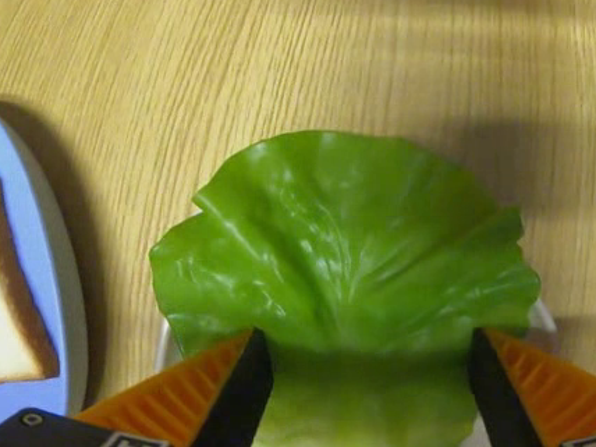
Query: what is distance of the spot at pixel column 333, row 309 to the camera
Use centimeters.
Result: 13.8
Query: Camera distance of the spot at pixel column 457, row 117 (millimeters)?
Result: 159
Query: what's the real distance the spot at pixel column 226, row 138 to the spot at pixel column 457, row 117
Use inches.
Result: 3.6
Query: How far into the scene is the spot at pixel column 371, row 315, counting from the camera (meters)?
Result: 0.136
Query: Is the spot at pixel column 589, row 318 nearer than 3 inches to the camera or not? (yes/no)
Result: no
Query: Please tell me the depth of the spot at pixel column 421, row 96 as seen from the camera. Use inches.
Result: 6.4
